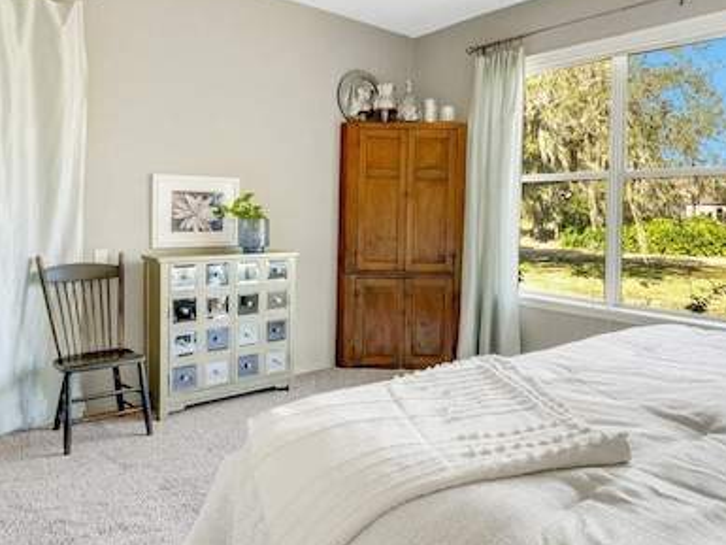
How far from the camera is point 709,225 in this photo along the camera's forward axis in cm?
311

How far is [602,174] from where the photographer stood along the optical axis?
3580 millimetres

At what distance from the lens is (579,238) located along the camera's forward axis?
3.79 m

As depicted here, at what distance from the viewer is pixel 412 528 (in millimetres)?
922

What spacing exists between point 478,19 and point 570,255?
1.92 m

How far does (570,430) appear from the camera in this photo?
1145 millimetres

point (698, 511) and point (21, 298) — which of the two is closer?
point (698, 511)

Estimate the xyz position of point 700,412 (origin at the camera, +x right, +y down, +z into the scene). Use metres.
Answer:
(0.80, 0.33, 1.33)

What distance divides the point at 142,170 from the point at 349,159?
145 cm

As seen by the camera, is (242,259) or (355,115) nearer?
(242,259)

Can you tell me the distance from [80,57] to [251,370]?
2.05 m

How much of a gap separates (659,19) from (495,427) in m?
2.95

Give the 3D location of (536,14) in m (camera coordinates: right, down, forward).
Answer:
(1.20, -1.79, 3.74)

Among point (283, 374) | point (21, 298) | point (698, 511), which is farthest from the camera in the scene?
point (283, 374)

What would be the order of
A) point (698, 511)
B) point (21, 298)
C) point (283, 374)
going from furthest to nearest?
point (283, 374)
point (21, 298)
point (698, 511)

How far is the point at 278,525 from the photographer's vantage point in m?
1.11

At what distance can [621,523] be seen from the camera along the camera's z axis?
88cm

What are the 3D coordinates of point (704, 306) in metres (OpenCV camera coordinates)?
(1.97, 0.19, 3.18)

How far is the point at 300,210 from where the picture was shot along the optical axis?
14.1 ft

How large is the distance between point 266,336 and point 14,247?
1.46 m

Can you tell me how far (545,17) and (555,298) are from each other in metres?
1.92

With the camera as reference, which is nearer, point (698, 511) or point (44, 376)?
point (698, 511)

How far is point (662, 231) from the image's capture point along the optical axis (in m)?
3.34
